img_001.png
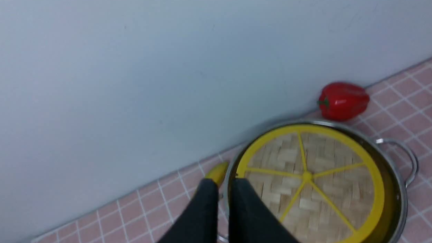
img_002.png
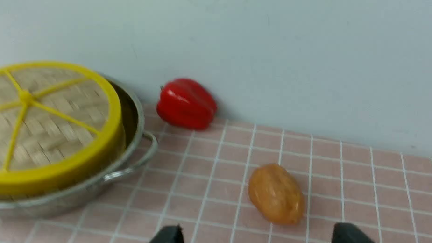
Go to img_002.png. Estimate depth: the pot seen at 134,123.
roughly 59.9 cm

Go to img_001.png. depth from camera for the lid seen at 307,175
roughly 47.2 cm

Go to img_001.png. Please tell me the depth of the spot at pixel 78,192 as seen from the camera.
roughly 58.3 cm

